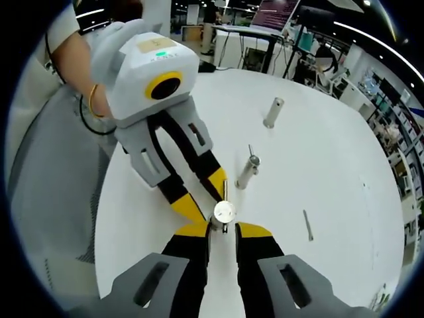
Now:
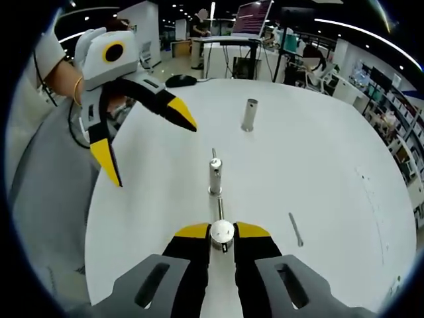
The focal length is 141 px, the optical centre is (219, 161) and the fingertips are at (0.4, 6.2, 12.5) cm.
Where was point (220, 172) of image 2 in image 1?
[257, 169]
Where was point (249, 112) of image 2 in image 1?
[274, 110]
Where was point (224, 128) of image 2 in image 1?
[247, 121]
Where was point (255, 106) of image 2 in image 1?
[281, 105]
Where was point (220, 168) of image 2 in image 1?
[257, 165]
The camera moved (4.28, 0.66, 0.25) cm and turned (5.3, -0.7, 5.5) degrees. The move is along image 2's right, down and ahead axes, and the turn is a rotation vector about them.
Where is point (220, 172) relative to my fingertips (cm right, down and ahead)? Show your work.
Match in image 1: (257, 169)
Lens distortion: small
With the camera's turn undone = (257, 169) rotated by (-5.3, 0.7, -5.5) degrees = (260, 178)
Shift in x = 260 − 220 = 40 px
Pixels from centre = 260 − 219 = 41 px
Depth = (focal length × move right − pixels from centre × move ahead) ÷ shift = (141 × 4.28 − 41 × 0.25) ÷ 40 = (603.48 − 10.25) ÷ 40 = 593.23 ÷ 40 = 14.8 cm
Right of the camera = (x − centre x) × depth ÷ focal length = (220 − 219) × 14.8 ÷ 141 = 0.1 cm
Down from the camera = (y − centre y) × depth ÷ focal length = (172 − 161) × 14.8 ÷ 141 = 1.2 cm
Offset = (right, down, depth) − fingertips = (0.1, 1.2, 14.8) − (0.4, 6.2, 12.5) = (-0.3, -5.0, 2.3) cm
Between the fingers? no
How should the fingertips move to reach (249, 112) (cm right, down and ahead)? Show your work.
Match in image 1: (274, 110)
Lens distortion: too large to triangulate
Depth by eye ≈ 24.0 cm
Right of the camera ≈ 5.6 cm
Down from the camera ≈ -9.0 cm
Offset = (right, down, depth) − fingertips = (5.6, -9.0, 24.0) − (0.4, 6.2, 12.5) = (5.2, -15.2, 11.5) cm
Between the fingers? no
